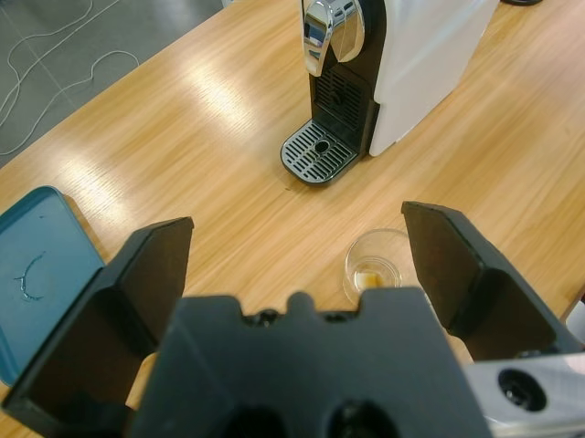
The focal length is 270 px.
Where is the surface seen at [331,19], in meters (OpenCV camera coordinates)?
(0.024, -0.160, 0.198)

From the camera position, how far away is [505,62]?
0.399m

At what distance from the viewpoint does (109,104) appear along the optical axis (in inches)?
17.53

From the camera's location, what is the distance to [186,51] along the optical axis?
47.1 centimetres

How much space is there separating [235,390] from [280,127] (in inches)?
15.84

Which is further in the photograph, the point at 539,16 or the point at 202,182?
the point at 539,16

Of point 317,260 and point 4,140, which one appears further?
point 4,140

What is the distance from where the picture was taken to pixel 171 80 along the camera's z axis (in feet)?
1.477

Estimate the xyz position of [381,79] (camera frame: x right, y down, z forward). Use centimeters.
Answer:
(7.2, -13.6, 23.5)

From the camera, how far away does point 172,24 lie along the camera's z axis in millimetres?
1684

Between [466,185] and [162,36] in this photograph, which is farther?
[162,36]

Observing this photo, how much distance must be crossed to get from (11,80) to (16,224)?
219.8cm

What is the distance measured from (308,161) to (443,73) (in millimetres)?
187

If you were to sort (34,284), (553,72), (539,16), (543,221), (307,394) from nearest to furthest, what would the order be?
(307,394) → (543,221) → (34,284) → (553,72) → (539,16)

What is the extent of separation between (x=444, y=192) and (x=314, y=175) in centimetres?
16.4

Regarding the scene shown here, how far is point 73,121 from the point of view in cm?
44.0

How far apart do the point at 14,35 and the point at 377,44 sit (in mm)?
3052

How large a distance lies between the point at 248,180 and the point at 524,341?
0.349 m

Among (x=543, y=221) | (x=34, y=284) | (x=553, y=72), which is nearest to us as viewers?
(x=543, y=221)

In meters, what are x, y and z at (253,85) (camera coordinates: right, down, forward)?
(-0.071, -0.241, 0.431)

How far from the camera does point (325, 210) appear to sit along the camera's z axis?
0.348m

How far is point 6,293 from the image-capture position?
347 millimetres

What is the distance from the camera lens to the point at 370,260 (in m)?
0.321
